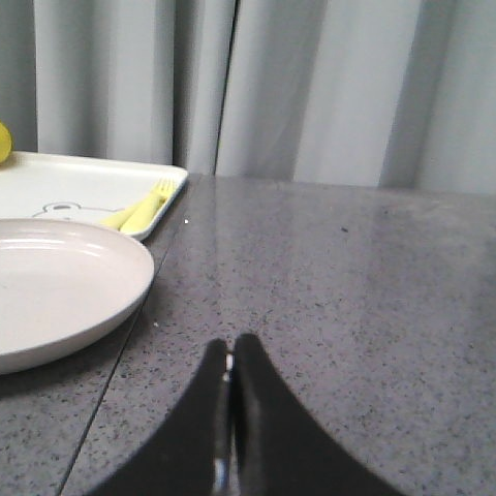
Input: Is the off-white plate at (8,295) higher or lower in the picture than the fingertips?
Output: The off-white plate at (8,295) is higher in the picture.
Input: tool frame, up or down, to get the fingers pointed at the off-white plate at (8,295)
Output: Go down.
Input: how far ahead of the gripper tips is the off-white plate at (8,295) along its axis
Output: Something like 21 centimeters.
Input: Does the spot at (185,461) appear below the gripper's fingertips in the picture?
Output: Yes.
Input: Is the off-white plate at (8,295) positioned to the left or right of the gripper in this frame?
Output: Left, no doubt.
